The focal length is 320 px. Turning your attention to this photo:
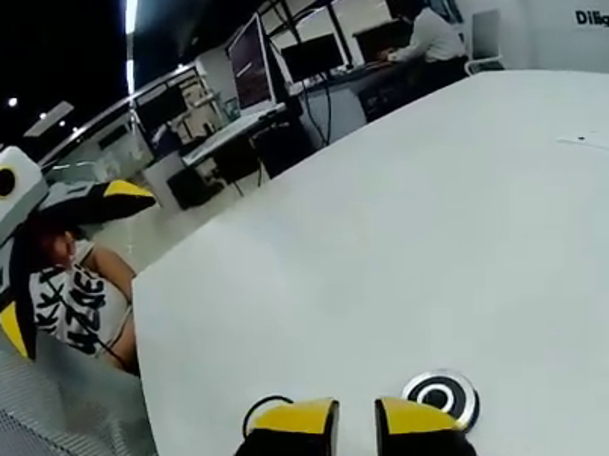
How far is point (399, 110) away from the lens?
2.419ft

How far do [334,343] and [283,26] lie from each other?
520.7 cm

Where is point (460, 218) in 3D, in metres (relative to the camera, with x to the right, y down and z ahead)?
(0.148, -0.011, 0.282)

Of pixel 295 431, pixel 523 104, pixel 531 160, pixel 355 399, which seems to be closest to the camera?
pixel 295 431

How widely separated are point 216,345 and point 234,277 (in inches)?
4.05

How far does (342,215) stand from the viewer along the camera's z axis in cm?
38.5

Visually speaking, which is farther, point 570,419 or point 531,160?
point 531,160

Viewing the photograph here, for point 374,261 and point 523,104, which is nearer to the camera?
point 374,261

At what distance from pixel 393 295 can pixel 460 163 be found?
23.7cm

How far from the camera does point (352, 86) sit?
6.435 ft

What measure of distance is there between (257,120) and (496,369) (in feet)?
2.262

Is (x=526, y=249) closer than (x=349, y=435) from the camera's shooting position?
No

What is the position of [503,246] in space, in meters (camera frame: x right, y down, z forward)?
(0.161, 0.013, 0.224)

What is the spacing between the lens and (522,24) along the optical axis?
1497 millimetres

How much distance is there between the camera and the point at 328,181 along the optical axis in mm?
498

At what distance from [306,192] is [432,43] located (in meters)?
1.897

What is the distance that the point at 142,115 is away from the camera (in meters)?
3.265

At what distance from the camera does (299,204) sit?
468 mm

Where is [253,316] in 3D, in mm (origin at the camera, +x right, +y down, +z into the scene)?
(-49, 82, 290)

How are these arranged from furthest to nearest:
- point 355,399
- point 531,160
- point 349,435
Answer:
point 531,160 > point 355,399 > point 349,435

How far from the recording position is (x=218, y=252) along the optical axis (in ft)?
1.465

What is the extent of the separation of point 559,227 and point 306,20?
4847 millimetres

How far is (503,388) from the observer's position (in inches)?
5.29
